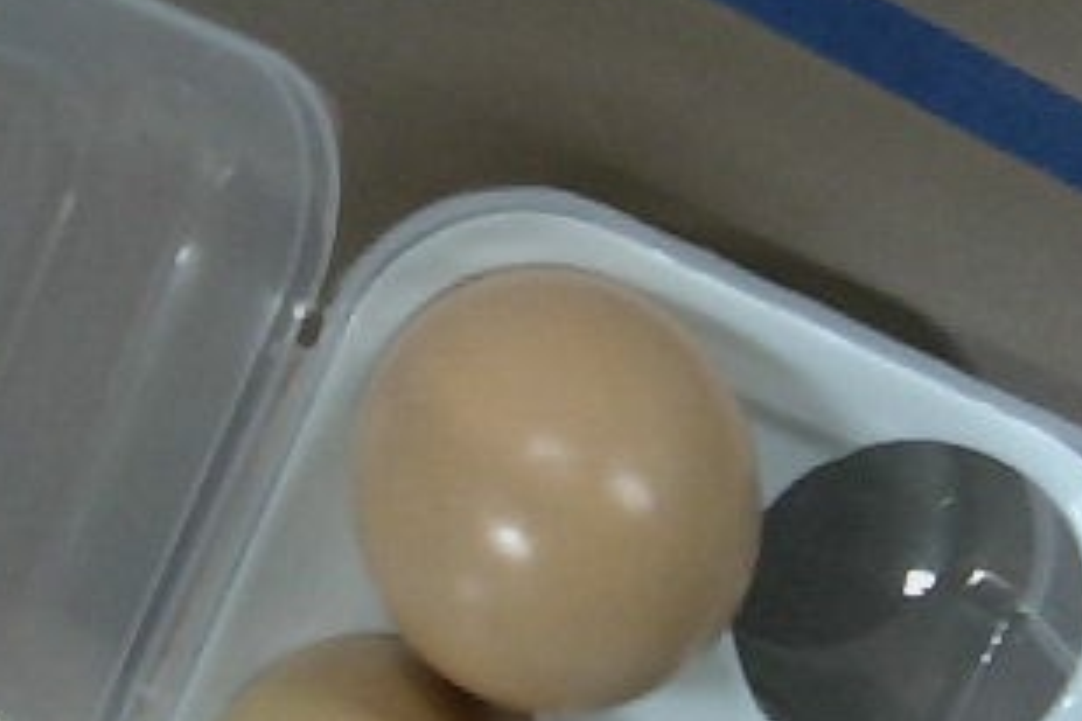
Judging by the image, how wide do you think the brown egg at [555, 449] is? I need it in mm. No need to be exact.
39

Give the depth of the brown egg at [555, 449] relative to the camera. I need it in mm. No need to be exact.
148

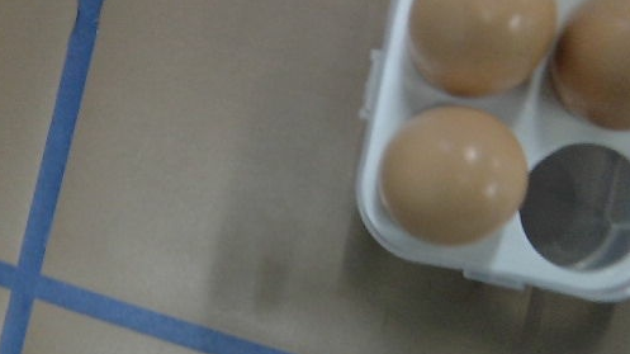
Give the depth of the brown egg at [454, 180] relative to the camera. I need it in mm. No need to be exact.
159

